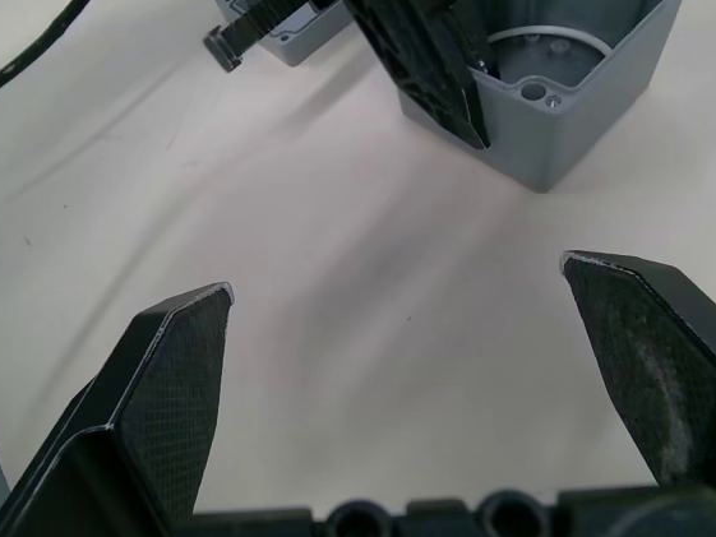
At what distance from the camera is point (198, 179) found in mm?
224

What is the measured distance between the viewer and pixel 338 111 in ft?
0.723

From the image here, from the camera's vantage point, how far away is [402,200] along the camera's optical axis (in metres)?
0.191

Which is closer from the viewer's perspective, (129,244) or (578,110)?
(578,110)

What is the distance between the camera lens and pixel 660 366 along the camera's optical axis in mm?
73

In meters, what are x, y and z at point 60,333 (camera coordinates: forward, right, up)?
(0.208, -0.126, -0.028)

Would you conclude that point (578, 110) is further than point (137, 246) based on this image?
No

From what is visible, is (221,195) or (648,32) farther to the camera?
(221,195)

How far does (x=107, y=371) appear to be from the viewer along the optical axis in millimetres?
67

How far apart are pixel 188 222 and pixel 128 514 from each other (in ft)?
0.541

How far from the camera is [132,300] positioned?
206mm

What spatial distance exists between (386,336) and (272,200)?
0.256 ft

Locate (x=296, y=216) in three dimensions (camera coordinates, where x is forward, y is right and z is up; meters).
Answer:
(0.199, -0.025, 0.021)

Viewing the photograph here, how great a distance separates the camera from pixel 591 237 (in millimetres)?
167

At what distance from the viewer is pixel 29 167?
0.257 meters

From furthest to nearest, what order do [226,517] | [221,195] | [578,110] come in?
[221,195]
[578,110]
[226,517]

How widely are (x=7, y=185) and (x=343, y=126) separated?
0.184 meters

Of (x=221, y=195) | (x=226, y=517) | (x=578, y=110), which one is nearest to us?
(x=226, y=517)

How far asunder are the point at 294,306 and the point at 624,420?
118mm

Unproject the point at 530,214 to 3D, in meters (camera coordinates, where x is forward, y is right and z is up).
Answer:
(0.176, 0.060, 0.019)

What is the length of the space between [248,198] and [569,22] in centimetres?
14.6

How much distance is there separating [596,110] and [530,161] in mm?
26

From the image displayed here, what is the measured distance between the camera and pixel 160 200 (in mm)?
225
